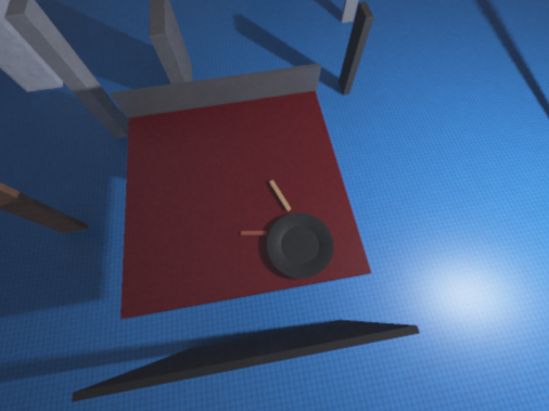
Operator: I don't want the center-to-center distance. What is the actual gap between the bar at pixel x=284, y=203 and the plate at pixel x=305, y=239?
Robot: Approx. 0.7 in
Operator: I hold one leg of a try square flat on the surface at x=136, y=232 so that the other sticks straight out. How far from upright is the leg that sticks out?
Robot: Approx. 0 degrees
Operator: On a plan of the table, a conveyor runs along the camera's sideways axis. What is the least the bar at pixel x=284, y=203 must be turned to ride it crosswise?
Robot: Approx. 28 degrees
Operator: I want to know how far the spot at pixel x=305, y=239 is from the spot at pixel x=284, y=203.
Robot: Approx. 6.2 in
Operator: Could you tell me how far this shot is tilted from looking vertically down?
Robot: Approx. 22 degrees
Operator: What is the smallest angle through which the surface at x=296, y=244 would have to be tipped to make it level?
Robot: Approx. 0 degrees
